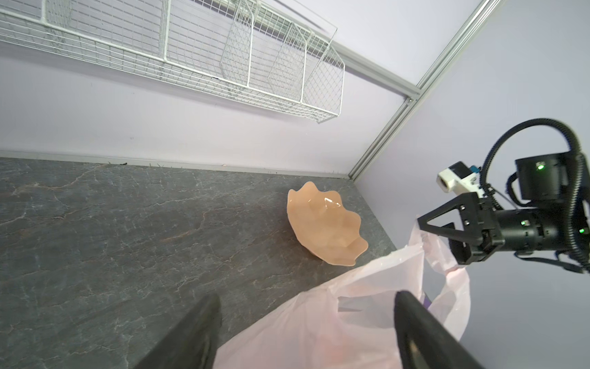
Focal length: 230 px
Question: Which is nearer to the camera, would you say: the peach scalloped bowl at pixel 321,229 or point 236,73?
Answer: point 236,73

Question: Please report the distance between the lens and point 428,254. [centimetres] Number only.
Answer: 32.3

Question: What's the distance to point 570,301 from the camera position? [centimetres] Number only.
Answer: 52.6

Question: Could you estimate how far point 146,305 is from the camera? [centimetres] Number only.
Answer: 38.4

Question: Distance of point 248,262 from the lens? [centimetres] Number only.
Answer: 51.2

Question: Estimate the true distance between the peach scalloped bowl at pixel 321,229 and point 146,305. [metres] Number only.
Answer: 0.431

